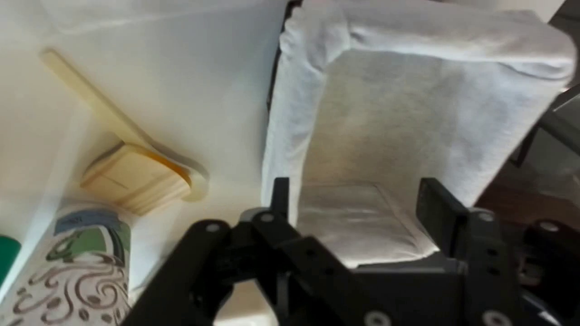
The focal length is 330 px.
less depth (the surface at <31, 31> vs the liner located at <385, 113>) - The surface at <31, 31>
the liner located at <385, 113> ↔ the wooden spatula located at <136, 176> distance - 200 millimeters
the surface at <330, 278> depth from viewpoint - 84 millimeters
depth reading for the wooden spatula located at <136, 176> - 250 millimeters
range to the surface at <211, 100> - 237 millimeters
est. distance the surface at <154, 18> to the surface at <31, 31> - 66 millimeters
shallower of the surface at <51, 289> and the surface at <349, 183> - The surface at <51, 289>
the surface at <262, 60> distance from viewpoint - 224 millimeters
